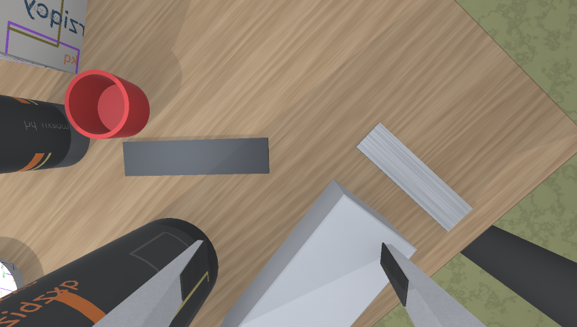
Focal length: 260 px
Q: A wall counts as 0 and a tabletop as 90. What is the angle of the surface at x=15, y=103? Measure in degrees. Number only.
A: 1
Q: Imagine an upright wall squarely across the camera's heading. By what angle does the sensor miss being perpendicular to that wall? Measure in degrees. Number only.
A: 6
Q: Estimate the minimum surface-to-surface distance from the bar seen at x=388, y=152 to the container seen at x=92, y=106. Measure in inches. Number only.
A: 6
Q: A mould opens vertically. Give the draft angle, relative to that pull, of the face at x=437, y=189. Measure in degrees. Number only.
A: 90
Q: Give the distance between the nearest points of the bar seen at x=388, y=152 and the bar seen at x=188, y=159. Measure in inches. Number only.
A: 2
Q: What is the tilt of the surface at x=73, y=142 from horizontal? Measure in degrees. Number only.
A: 89
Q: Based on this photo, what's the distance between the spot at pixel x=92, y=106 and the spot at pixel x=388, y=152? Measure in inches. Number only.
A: 8
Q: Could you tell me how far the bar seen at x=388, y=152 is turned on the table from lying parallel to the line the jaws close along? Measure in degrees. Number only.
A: 42
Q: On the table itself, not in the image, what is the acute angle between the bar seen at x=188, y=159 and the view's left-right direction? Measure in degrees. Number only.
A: 2
